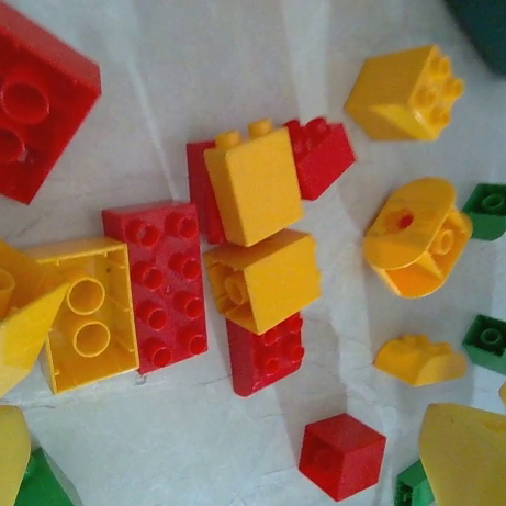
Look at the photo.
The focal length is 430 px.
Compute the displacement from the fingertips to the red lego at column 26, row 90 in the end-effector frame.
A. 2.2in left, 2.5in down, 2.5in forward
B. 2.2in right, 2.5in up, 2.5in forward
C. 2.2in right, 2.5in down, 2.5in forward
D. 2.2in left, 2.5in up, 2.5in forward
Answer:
D
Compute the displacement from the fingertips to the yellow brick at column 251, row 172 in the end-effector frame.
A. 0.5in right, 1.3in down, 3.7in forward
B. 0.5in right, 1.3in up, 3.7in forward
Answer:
B
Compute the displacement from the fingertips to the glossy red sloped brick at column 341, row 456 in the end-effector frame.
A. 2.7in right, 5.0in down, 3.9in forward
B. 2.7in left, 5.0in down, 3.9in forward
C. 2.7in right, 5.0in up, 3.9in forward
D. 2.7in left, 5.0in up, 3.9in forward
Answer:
A
